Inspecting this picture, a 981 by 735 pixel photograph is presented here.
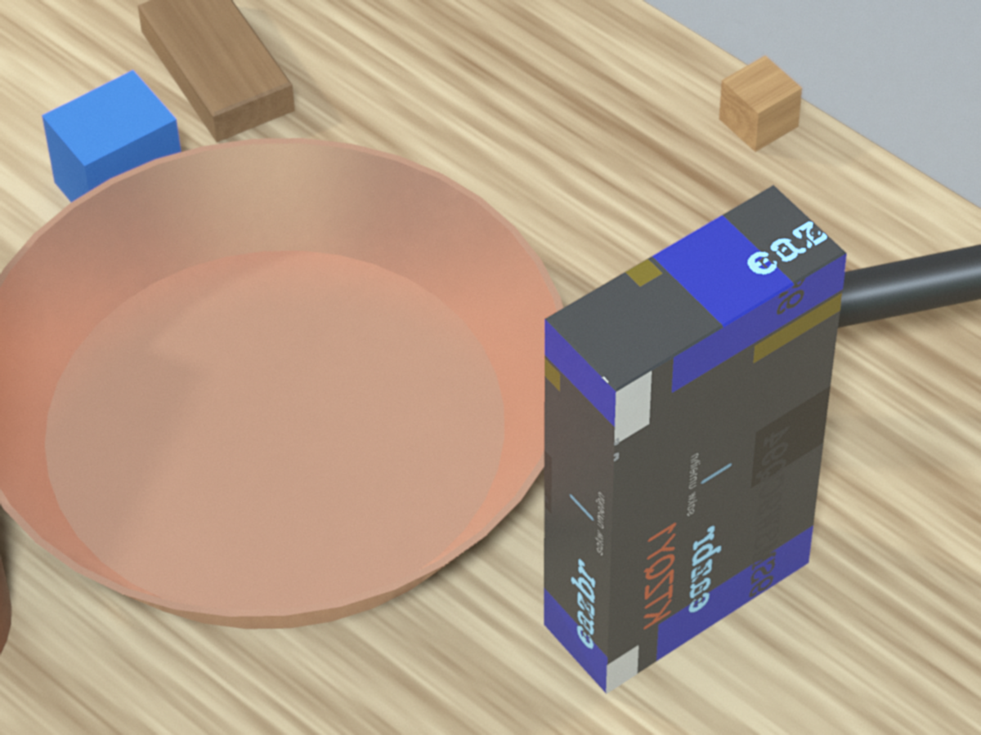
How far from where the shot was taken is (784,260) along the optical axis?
1.048 metres

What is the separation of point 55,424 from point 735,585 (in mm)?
285

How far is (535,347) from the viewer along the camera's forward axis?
4.036 feet

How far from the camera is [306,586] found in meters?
1.190

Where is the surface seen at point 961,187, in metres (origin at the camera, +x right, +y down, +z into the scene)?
(0.341, -0.130, 2.216)

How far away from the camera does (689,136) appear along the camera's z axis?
1339 millimetres

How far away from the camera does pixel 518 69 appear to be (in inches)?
53.76

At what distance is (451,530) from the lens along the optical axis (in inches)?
47.47

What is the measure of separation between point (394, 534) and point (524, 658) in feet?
0.247

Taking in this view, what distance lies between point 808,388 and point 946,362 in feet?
0.581

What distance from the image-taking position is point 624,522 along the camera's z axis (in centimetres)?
107.9

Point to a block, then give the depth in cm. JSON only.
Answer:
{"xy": [107, 134], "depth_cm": 128.6}

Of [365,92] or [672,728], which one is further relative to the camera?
[365,92]

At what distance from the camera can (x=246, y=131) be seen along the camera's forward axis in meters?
1.344

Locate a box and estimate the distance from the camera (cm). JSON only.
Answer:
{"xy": [687, 434], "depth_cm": 106.5}

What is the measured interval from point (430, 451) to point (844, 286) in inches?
7.01

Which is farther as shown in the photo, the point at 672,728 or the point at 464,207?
the point at 464,207

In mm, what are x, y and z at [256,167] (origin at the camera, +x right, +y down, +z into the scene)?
(-98, -84, 1283)

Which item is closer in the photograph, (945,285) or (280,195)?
(945,285)
